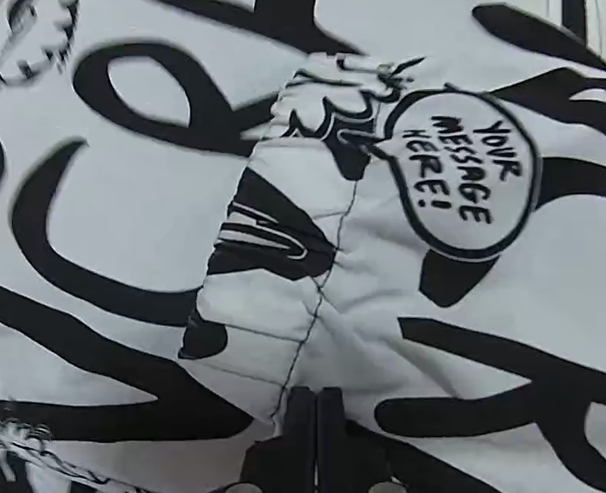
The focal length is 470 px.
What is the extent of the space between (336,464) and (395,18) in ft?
0.52

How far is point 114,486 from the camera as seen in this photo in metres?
0.12

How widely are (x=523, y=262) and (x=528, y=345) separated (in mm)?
25

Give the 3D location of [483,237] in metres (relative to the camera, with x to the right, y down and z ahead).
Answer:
(0.054, -0.003, 0.135)

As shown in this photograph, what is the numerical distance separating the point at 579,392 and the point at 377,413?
0.06m

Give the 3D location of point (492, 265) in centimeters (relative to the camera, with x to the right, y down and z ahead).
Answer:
(5.6, 0.5, 13.2)

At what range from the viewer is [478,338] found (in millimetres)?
126

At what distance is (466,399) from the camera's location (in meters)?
0.12

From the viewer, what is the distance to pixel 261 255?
0.14m

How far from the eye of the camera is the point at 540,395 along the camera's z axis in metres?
0.12

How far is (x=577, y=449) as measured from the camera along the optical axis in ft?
0.37

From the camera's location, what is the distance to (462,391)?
0.403 ft

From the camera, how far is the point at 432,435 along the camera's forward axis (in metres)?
0.12

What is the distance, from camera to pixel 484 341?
0.413 feet

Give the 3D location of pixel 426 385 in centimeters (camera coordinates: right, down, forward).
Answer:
(3.5, 3.9, 12.5)
